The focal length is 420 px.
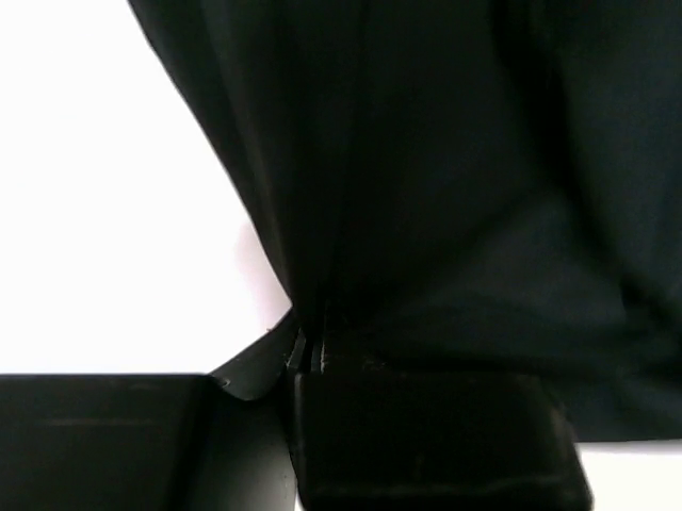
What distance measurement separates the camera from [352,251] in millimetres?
144

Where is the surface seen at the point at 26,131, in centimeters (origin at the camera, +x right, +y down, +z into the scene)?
(-8.5, -3.5, 11.4)

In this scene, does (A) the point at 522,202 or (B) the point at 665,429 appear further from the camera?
(B) the point at 665,429

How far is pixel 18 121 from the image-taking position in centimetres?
11.3

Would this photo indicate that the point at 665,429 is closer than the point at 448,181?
No

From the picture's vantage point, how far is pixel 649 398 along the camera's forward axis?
18.2 cm

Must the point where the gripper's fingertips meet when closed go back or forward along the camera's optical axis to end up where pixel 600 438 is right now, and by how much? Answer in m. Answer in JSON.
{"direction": "forward", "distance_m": 0.048}

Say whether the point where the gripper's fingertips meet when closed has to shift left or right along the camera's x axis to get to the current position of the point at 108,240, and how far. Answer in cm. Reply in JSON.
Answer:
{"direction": "left", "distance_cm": 6.7}

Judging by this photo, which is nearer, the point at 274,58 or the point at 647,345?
the point at 274,58

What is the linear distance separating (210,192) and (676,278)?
16.7 cm

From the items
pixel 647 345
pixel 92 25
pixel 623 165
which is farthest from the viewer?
pixel 647 345

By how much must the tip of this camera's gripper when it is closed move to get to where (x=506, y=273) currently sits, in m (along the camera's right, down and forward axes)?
(0.068, -0.012, 0.000)

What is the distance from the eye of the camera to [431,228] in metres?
0.140

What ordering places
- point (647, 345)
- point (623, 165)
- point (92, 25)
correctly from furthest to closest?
point (647, 345)
point (623, 165)
point (92, 25)

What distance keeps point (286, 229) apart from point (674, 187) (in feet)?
0.420

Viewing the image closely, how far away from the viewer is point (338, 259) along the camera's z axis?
0.145 m

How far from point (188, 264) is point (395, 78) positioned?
0.088m

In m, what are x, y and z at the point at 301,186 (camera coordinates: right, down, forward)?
(-0.010, -0.023, 0.133)

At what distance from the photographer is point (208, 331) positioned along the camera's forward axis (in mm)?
156

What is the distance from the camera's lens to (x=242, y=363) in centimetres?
8.7

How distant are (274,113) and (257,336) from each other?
0.271 ft

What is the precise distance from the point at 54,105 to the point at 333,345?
0.098 metres

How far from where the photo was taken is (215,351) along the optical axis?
0.162 m

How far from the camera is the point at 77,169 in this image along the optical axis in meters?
0.120

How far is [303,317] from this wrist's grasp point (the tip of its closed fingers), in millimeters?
30

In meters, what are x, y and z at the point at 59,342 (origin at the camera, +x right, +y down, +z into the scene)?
(-0.102, 0.031, 0.155)

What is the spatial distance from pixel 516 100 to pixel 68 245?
0.145 metres
